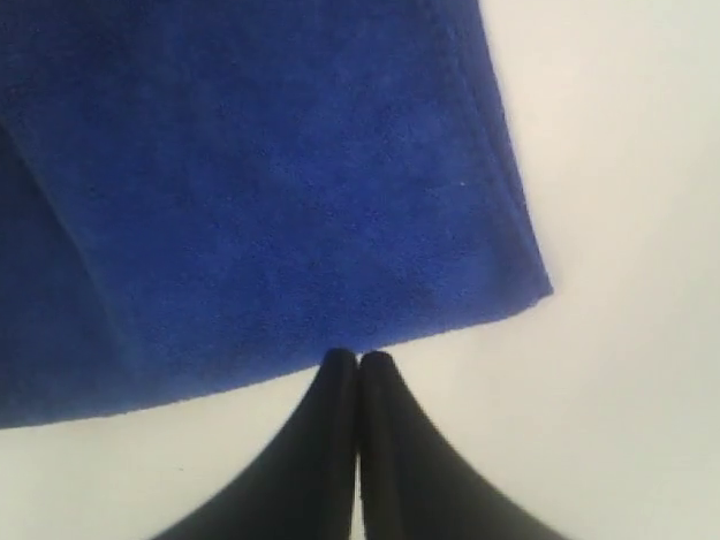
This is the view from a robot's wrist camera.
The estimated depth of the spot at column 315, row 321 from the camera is 7 inches.
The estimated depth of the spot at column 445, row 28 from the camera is 6 inches.
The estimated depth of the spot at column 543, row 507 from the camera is 7 inches.
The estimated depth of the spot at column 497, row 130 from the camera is 7 inches.
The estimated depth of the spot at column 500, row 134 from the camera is 7 inches.
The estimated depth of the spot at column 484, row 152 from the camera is 7 inches.
